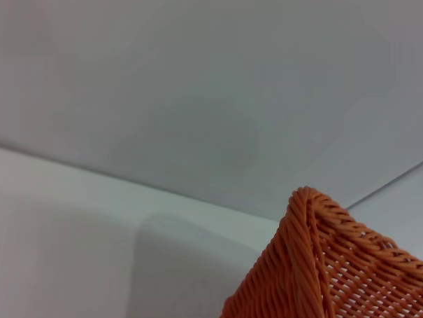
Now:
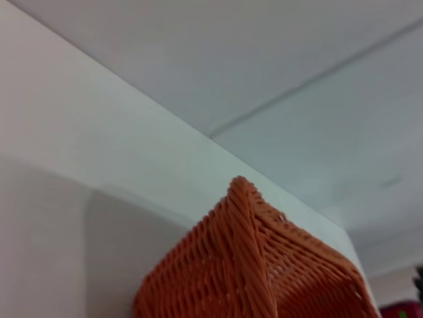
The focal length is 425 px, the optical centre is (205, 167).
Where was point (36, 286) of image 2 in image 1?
out of view
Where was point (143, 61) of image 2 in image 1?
[227, 180]
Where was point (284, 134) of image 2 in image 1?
[394, 208]
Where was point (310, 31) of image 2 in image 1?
[403, 117]
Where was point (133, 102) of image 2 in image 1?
[223, 217]
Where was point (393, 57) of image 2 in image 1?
out of view
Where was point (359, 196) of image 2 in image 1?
out of view
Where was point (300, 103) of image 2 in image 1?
[406, 178]
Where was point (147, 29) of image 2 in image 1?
[225, 156]
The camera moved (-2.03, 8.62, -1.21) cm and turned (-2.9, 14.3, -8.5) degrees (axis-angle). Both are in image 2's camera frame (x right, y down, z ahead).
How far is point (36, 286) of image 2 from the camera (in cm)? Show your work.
In image 1: out of view, so can't triangulate
Estimated depth ≈ 24.6 cm
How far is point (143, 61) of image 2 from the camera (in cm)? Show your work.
In image 1: (227, 180)
Lens distortion: small
Without the rotation = (227, 180) rotated by (2.9, -14.3, 8.5) degrees = (120, 154)
Disparity in y = 154 - 61 = 93 px
Pixels from centre = 154 - 167 = -13 px
Depth = (focal length × move down - pixels from centre × move ahead) / disparity = (425 × 8.62 - (-13) × (-1.21)) / 93 = (3663.5 - 15.73) / 93 = 3647.77 / 93 = 39.2 cm
